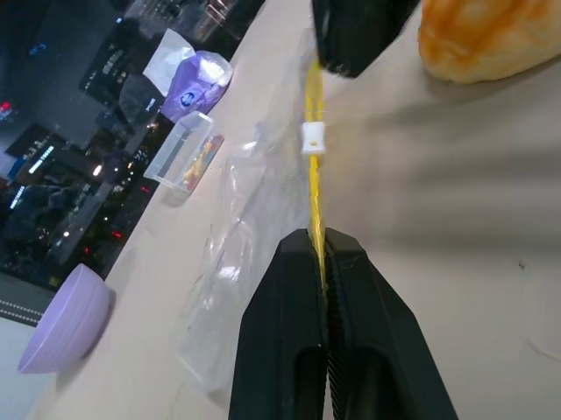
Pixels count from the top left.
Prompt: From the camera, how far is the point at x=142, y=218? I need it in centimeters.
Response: Somewhere near 60 centimeters.

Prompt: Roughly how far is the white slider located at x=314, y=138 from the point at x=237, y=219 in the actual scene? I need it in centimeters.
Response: Close to 16 centimeters.

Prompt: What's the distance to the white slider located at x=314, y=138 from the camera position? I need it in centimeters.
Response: It's roughly 10 centimeters from the lens.

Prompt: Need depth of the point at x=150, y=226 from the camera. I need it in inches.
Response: Looks like 20 inches.

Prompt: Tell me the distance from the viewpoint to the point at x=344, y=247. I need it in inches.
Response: Estimated at 3 inches.

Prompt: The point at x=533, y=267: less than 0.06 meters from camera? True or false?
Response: false

